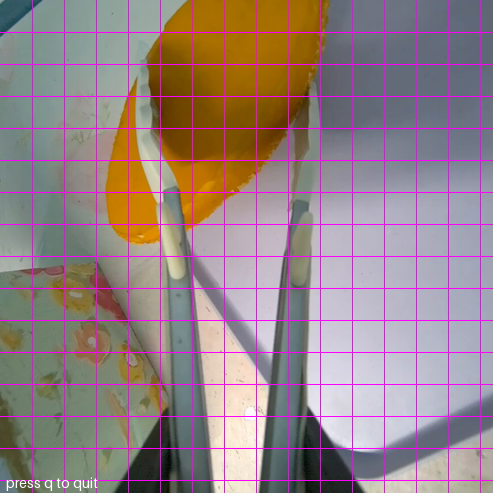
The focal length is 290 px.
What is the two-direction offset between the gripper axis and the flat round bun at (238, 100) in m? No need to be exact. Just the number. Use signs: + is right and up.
0.00, 0.09
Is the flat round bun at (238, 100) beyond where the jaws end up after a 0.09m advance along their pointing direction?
no
